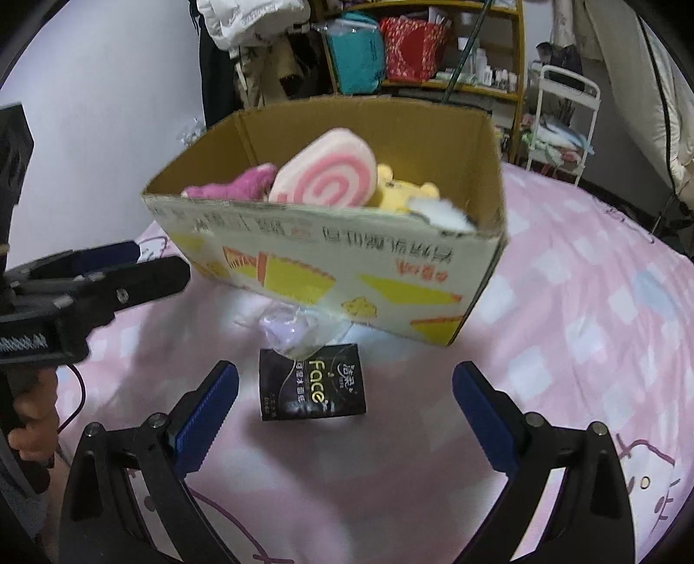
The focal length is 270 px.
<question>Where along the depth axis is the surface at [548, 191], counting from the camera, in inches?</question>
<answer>approx. 10 inches</answer>
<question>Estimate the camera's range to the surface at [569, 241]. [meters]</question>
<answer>approx. 0.20 meters</answer>
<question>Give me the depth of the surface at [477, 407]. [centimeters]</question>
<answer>approx. 8 centimeters</answer>
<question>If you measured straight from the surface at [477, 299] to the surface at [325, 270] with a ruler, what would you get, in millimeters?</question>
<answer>approx. 80 millimeters</answer>
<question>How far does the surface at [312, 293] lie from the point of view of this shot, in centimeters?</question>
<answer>approx. 18 centimeters</answer>
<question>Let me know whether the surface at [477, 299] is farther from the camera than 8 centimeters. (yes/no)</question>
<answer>yes</answer>
